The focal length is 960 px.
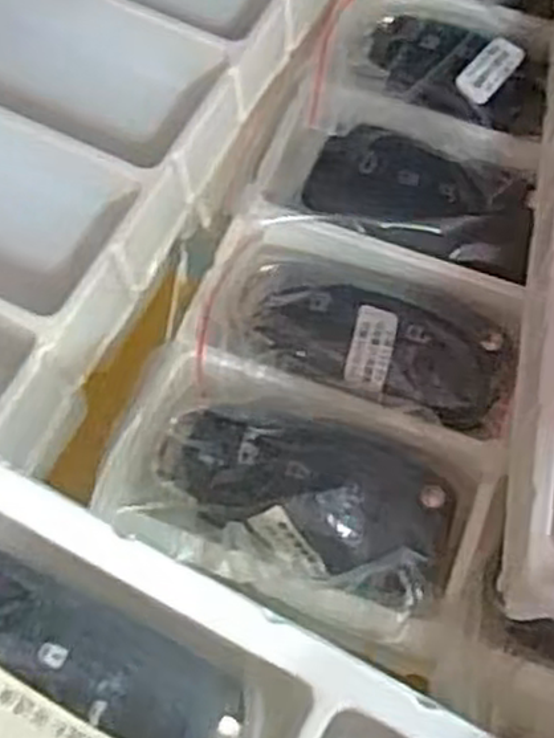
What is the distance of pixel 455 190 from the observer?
264 mm

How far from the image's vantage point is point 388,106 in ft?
0.898

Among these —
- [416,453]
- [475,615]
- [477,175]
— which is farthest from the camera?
[477,175]

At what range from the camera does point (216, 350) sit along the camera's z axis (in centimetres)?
24.5

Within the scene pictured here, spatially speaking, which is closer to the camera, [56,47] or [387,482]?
[387,482]

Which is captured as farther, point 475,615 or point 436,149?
point 436,149

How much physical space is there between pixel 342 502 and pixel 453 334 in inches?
2.19

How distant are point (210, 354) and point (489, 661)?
10.0cm

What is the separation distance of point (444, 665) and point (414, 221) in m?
0.119

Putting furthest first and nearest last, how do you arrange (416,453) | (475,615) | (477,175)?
(477,175) > (416,453) > (475,615)

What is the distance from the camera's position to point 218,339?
0.809 feet

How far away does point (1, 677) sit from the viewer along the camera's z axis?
0.162m

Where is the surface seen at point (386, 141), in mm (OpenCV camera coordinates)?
(32, -65, 271)

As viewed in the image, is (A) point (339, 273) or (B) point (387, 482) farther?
(A) point (339, 273)

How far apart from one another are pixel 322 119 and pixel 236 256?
46 mm

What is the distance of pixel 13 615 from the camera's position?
17.0 cm

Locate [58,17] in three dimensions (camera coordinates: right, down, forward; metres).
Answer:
(-0.061, -0.100, 0.274)

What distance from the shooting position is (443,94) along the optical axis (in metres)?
0.273

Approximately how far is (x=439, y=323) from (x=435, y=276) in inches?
0.59

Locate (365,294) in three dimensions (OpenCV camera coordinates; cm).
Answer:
(2.4, -2.0, 25.4)

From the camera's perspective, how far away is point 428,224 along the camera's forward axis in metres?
0.263

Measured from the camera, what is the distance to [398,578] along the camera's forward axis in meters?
0.217
